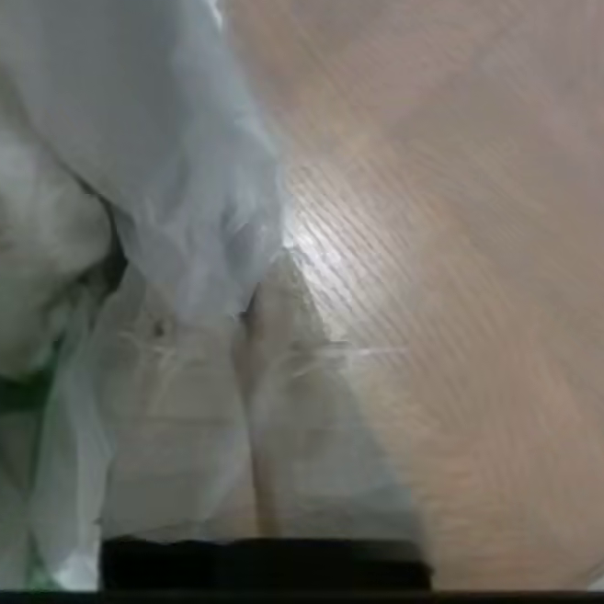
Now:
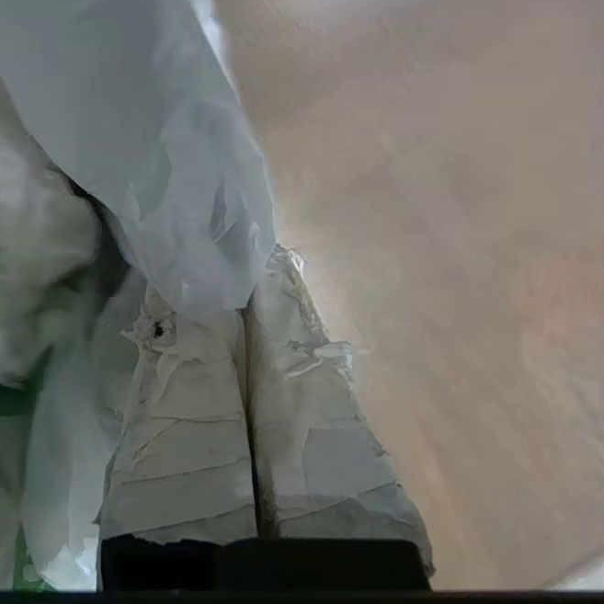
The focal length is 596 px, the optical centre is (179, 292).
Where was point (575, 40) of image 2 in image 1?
out of view
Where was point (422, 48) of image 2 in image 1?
out of view
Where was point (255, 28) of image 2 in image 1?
out of view
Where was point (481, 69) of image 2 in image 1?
out of view
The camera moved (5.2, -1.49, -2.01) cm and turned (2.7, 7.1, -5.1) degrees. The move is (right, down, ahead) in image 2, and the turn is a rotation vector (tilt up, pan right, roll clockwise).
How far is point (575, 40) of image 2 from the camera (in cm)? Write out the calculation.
In image 1: out of view, so can't triangulate
Depth by eye: about 45.7 cm
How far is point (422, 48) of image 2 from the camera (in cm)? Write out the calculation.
In image 1: out of view, so can't triangulate
Depth by eye: about 43.5 cm
